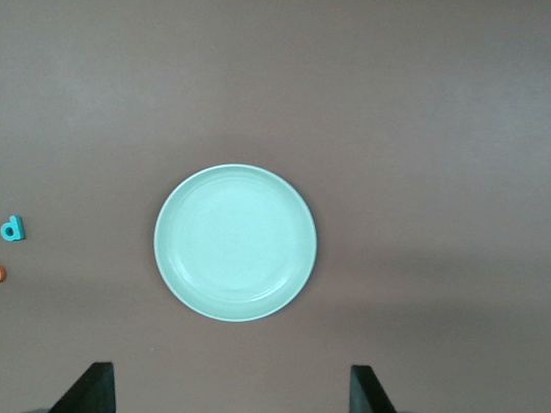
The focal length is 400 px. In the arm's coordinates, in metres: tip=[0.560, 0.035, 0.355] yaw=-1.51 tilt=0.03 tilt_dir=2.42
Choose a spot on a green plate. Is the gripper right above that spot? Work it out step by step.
Green plate: pixel (235, 241)
Spot straight below the gripper: (258, 236)
Error right in the image ≈ -0.028 m
Error up in the image ≈ -0.006 m
Image right, in the arm's axes = (cos(yaw), sin(yaw)) = (cos(-1.51), sin(-1.51)) = (0.061, -0.998)
Image up, in the arm's axes = (-sin(yaw), cos(yaw)) = (0.998, 0.061)
Move = error right × image right + error up × image up = -0.028 × (0.061, -0.998) + (-0.006) × (0.998, 0.061) = (-0.008, 0.028) m
Goal = tip + move = (0.560, 0.035) + (-0.008, 0.028) = (0.552, 0.063) m
Length of the move = √((-0.008)² + 0.028²) = 0.029 m
Lined up (within 0.02 m)? 0.029 ≥ 0.02, so no
